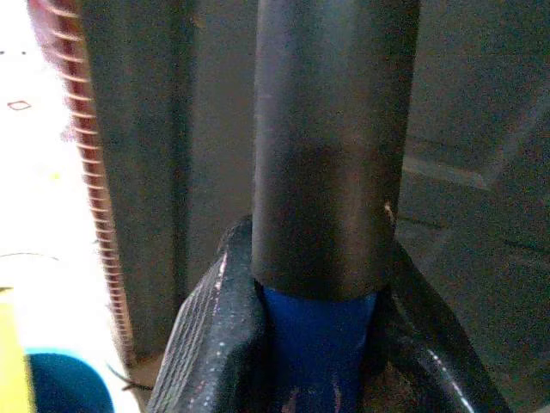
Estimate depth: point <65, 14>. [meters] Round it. 0.29 meters.
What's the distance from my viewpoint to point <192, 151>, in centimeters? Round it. 43 centimeters.
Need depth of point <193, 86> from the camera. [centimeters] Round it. 38 centimeters.
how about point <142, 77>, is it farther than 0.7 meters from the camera Nope.
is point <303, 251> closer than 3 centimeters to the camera Nope.
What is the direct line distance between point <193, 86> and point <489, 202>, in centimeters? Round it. 39 centimeters.
